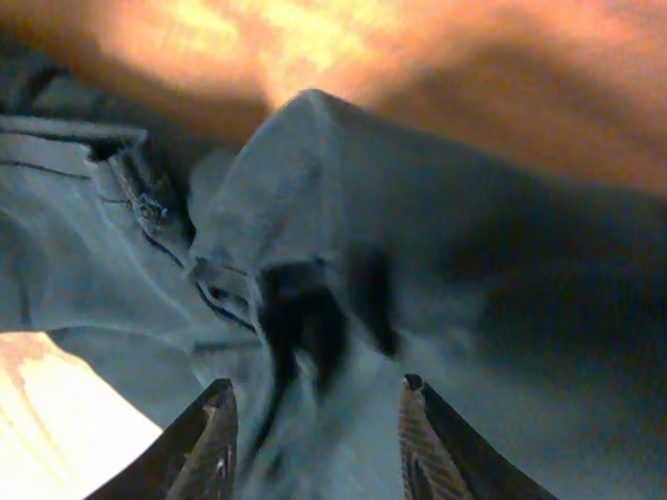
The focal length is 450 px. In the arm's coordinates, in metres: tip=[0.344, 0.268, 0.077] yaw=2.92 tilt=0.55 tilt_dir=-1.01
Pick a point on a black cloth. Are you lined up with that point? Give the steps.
Black cloth: pixel (563, 279)
Where the gripper would land: (388, 344)
Offset right in the image ~ 0.052 m
Offset up in the image ~ 0.024 m
Image right, in the arm's axes = (cos(yaw), sin(yaw)) = (cos(2.92), sin(2.92)) = (-0.976, 0.220)
Image up, in the arm's axes = (-sin(yaw), cos(yaw)) = (-0.220, -0.976)
Move = offset right * image right + offset up * image up = 0.052 * (-0.976, 0.220) + 0.024 * (-0.220, -0.976) = (-0.056, -0.012) m
Goal = tip + move = (0.344, 0.268) + (-0.056, -0.012) = (0.288, 0.256) m
Length of the move = sqrt((-0.056)**2 + (-0.012)**2) = 0.057 m
Lined up (within 0.02 m)? 0.057 >= 0.02, so no
